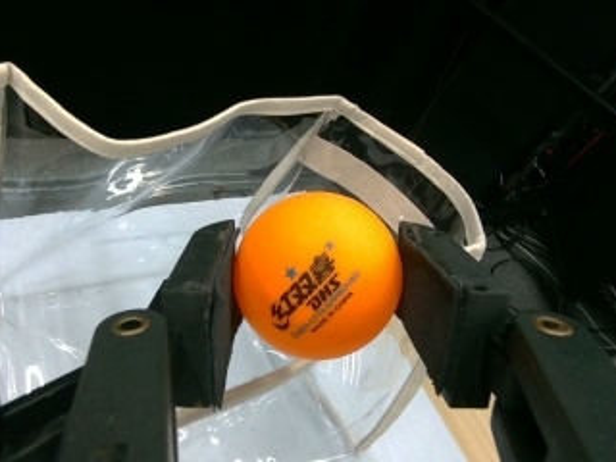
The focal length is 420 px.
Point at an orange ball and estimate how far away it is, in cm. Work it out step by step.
Location: (318, 264)
Edges: (233, 276), (401, 276)
Size in pixels = 401 - 233 = 168 px
Real size ≈ 3.6 cm
Depth = focal length × real size / size in pixels = 420 × 3.6 / 168 = 9.0 cm
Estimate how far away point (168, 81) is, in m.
1.061
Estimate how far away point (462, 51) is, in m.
1.187
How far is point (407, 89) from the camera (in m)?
1.303
